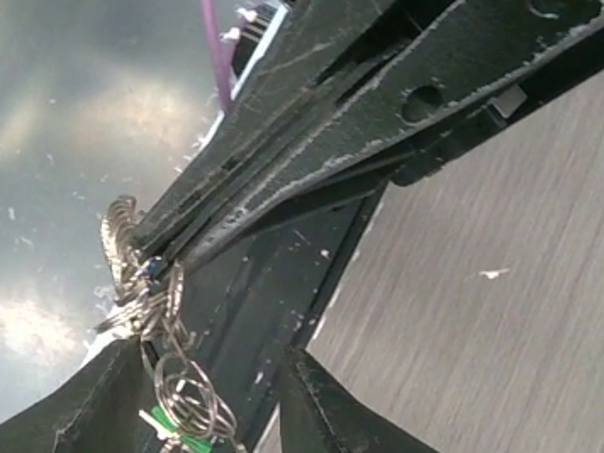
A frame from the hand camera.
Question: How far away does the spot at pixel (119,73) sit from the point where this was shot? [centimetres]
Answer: 51.3 centimetres

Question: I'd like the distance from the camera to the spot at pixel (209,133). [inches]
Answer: 20.2 inches

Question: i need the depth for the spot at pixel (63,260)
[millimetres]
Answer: 471 millimetres

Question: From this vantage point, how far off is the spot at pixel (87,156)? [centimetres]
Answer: 49.3 centimetres

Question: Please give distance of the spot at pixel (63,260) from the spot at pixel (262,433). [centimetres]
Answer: 19.2 centimetres

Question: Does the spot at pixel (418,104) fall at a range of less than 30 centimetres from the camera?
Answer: yep

